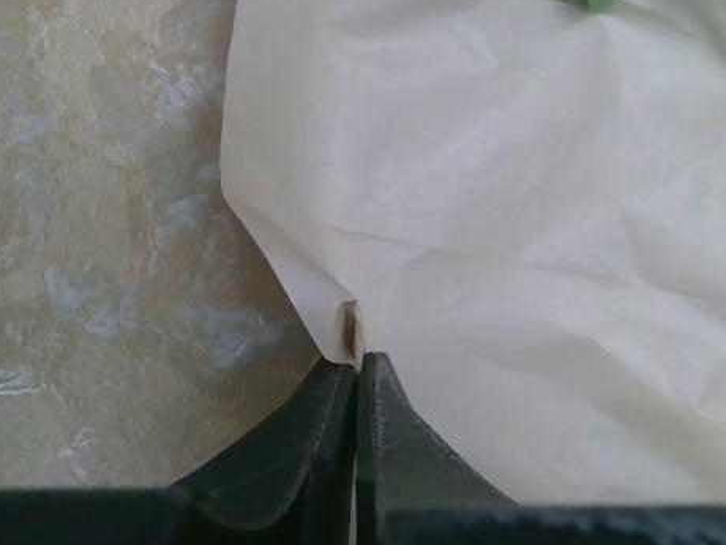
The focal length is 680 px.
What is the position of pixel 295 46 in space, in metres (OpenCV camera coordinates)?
(-0.015, -0.052, 0.157)

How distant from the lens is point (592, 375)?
17.1cm

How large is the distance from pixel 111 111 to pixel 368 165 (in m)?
0.058

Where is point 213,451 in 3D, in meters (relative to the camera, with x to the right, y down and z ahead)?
(-0.034, 0.041, 0.160)

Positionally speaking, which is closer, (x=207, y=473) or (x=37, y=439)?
(x=207, y=473)

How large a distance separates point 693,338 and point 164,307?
5.37 inches

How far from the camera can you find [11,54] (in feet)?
0.478

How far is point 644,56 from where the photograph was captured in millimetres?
176

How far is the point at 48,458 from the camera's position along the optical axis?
5.99 inches

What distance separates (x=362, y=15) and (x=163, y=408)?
0.102 m

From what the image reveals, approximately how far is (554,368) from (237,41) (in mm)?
110

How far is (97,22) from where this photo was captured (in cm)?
14.9

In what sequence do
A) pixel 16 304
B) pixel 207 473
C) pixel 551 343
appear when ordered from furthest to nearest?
pixel 551 343
pixel 16 304
pixel 207 473

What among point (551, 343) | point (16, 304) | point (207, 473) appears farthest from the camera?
point (551, 343)

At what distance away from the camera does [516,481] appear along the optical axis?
0.167 metres

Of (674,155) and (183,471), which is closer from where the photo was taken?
(183,471)

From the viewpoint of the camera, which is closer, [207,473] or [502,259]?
[207,473]

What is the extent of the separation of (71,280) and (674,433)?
0.502ft

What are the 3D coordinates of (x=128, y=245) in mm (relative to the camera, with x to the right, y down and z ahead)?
(-52, -6, 153)

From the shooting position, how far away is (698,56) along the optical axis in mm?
181

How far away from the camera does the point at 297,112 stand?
0.514 ft

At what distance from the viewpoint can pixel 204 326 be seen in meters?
0.158

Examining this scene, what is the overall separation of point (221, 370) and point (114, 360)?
0.077 ft
